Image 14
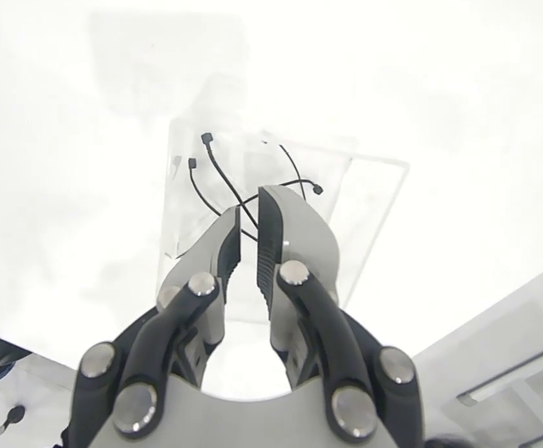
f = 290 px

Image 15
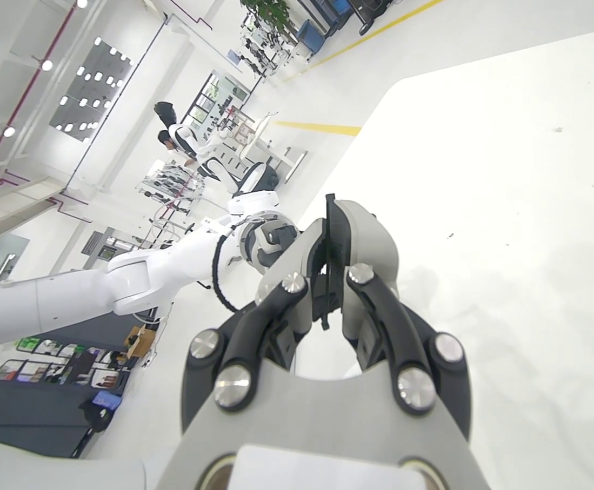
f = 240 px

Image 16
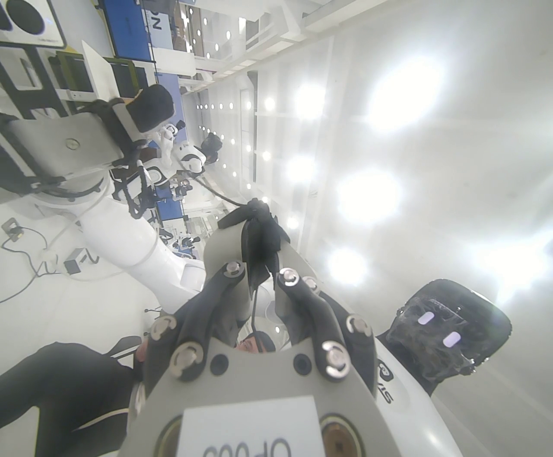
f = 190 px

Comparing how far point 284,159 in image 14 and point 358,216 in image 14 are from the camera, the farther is point 358,216 in image 14.
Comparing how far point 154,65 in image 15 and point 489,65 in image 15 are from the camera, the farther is point 154,65 in image 15.
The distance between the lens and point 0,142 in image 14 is 12.7 centimetres.
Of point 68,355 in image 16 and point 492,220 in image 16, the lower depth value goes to point 68,355 in image 16.
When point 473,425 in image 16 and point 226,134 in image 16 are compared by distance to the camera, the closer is point 473,425 in image 16.
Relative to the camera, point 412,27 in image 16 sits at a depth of 328.1 centimetres.
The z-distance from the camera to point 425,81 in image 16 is 330.1 centimetres.
